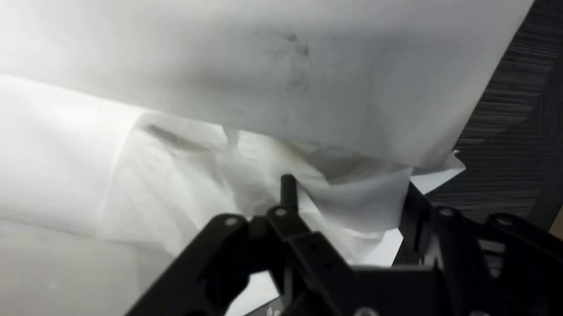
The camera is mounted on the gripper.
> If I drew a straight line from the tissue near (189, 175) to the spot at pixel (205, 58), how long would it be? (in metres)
Somewhere around 0.075 m.
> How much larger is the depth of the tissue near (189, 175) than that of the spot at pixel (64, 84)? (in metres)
My estimate is 0.063 m.
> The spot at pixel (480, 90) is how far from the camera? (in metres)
The spot at pixel (480, 90) sits about 0.143 m away.
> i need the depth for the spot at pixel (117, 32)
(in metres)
I'd say 0.101 m.
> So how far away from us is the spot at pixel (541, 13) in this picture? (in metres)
The camera is 1.102 m from the spot at pixel (541, 13).
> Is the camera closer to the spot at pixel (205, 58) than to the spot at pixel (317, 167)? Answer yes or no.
yes
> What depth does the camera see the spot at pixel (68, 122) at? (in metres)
0.152 m or so.
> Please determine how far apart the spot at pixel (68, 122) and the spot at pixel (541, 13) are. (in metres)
My estimate is 1.447 m.
